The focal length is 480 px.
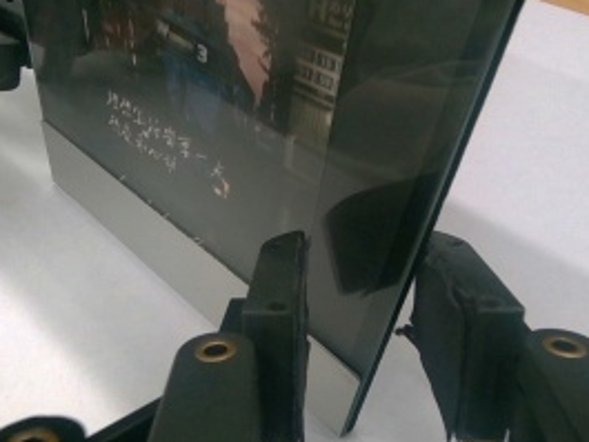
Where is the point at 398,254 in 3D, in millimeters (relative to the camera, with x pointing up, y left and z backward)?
(-6, -17, -80)

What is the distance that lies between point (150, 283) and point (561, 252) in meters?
0.15

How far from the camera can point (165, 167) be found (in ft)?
0.45

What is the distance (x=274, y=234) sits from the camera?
3.95 inches

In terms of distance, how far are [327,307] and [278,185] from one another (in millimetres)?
26

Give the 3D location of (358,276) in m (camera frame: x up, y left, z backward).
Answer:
(-0.010, -0.012, -0.087)

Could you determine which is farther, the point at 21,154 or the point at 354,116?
the point at 21,154

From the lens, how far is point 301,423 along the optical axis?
3.02 inches

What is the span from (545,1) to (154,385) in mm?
381

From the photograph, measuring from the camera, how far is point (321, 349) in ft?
0.34

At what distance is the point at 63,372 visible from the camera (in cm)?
14.8

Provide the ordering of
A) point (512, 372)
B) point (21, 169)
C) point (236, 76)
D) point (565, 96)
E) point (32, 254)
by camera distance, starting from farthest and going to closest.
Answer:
1. point (565, 96)
2. point (21, 169)
3. point (32, 254)
4. point (236, 76)
5. point (512, 372)

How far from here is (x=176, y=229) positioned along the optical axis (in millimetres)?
148

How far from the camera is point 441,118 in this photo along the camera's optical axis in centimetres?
6.7

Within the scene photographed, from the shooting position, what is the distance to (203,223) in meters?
0.13

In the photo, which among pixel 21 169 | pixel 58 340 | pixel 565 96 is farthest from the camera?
pixel 565 96

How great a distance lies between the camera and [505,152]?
221 mm

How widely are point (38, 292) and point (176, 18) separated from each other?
11.5 centimetres

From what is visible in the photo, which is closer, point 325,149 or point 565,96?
point 325,149

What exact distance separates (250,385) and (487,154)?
192 millimetres

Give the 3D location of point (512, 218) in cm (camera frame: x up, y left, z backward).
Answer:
(0.1, -8.9, -19.1)

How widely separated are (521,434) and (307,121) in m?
0.06

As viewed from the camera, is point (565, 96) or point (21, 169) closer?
point (21, 169)
